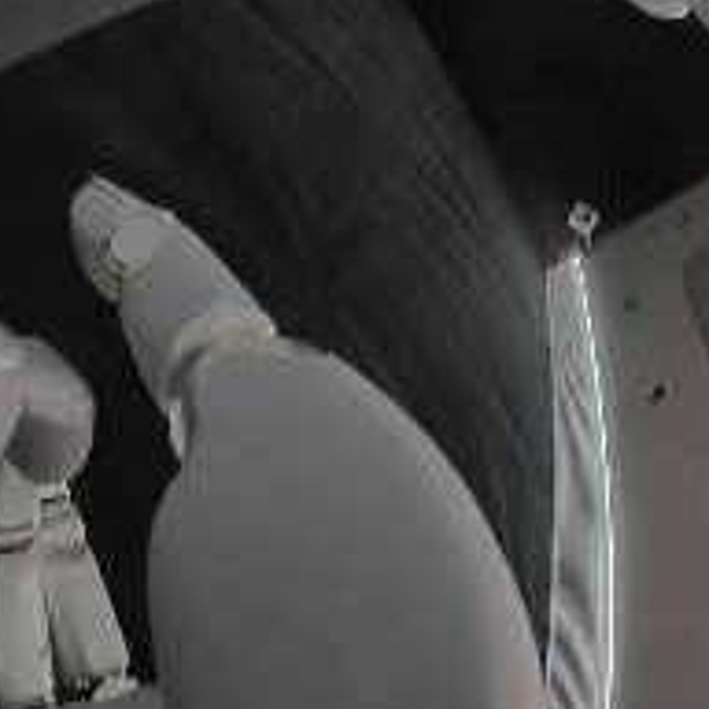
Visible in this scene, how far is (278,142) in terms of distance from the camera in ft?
4.123

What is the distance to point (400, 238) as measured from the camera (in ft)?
5.378

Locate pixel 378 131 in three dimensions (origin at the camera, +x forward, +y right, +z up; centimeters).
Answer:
(175.8, 11.2, 61.9)

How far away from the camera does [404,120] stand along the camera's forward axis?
1.993 meters

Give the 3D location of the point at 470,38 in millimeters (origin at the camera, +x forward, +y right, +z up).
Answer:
(2853, 777, 1443)

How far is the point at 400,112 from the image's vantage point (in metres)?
1.995

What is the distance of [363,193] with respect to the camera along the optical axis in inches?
59.97

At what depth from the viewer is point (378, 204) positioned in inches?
62.08

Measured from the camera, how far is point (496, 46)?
2829 millimetres

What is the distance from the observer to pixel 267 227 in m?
1.119

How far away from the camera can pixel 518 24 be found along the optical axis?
271.4 centimetres
